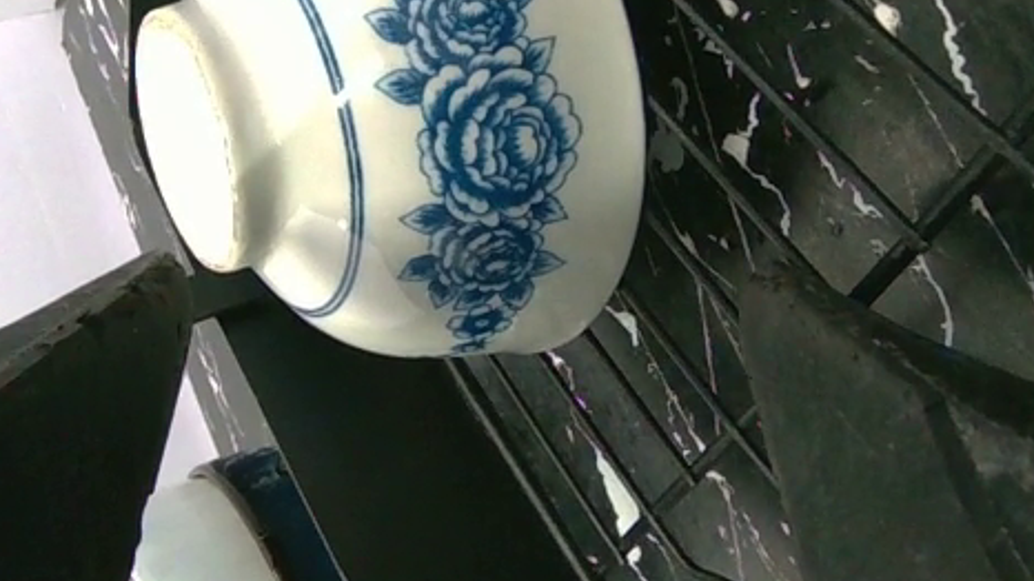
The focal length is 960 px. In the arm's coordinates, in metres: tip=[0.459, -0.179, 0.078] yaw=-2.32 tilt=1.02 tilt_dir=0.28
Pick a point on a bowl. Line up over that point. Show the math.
Bowl: at (387, 65)
Spot straight below the gripper: (499, 258)
Offset right in the picture: about -0.012 m
Offset up in the picture: about 0.031 m
Picture right, in the arm's axes = (cos(yaw), sin(yaw)) = (cos(-2.32), sin(-2.32)) = (-0.681, -0.732)
Picture up, in the arm's axes = (-sin(yaw), cos(yaw)) = (0.732, -0.681)
Move = offset right * picture right + offset up * picture up = -0.012 * (-0.681, -0.732) + 0.031 * (0.732, -0.681) = (0.031, -0.012) m
New position = tip + move = (0.459, -0.179) + (0.031, -0.012) = (0.490, -0.191) m
Length of the move = sqrt(0.031^2 + (-0.012)^2) = 0.033 m
Lined up already (within 0.02 m)? 0.033 >= 0.02, so no
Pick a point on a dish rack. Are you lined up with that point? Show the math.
Dish rack: at (622, 426)
Spot straight below the gripper: (499, 258)
Offset right in the picture: about -0.022 m (as if seen from straight overhead; perspective puts the point's pixel right of the landing spot)
Offset up in the picture: about -0.075 m
Picture right, in the arm's axes = (cos(yaw), sin(yaw)) = (cos(-2.32), sin(-2.32)) = (-0.681, -0.732)
Picture up, in the arm's axes = (-sin(yaw), cos(yaw)) = (0.732, -0.681)
Move = offset right * picture right + offset up * picture up = -0.022 * (-0.681, -0.732) + (-0.075) * (0.732, -0.681) = (-0.040, 0.067) m
New position = tip + move = (0.459, -0.179) + (-0.040, 0.067) = (0.419, -0.112) m
Length of the move = sqrt((-0.040)^2 + 0.067^2) = 0.078 m
Lined up (within 0.02 m)? 0.078 >= 0.02, so no
